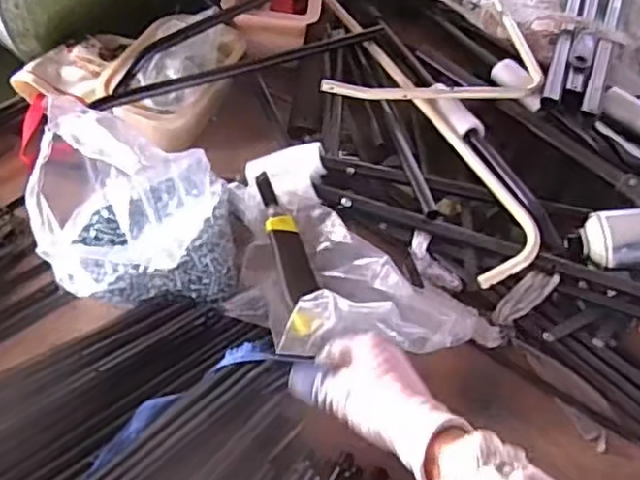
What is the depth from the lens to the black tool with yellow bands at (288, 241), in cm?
67.0
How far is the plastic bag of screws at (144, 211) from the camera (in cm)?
63.0
